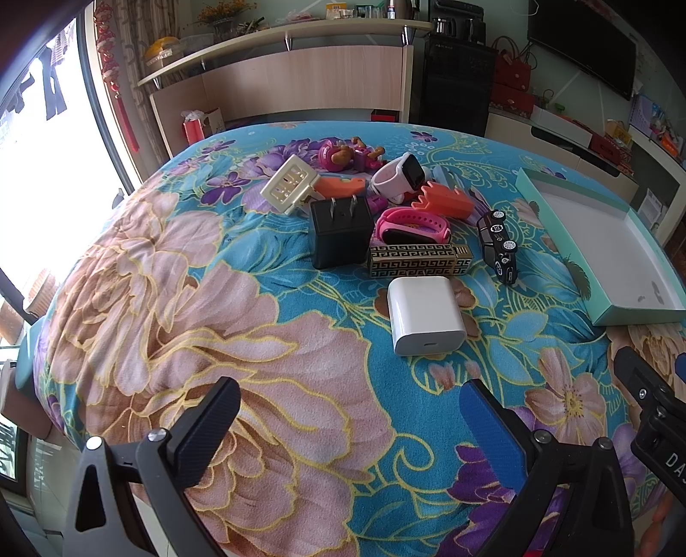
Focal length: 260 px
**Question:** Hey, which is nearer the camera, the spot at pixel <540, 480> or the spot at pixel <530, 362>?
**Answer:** spot at pixel <540, 480>

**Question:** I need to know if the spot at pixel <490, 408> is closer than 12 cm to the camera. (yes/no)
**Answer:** yes

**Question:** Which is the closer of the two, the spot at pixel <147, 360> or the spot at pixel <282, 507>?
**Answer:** spot at pixel <282, 507>

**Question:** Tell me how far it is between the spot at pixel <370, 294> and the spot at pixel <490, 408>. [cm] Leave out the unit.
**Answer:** 11.6

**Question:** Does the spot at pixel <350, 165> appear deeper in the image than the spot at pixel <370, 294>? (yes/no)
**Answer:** yes

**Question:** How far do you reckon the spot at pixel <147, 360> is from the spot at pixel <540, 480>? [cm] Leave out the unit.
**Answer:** 23.3

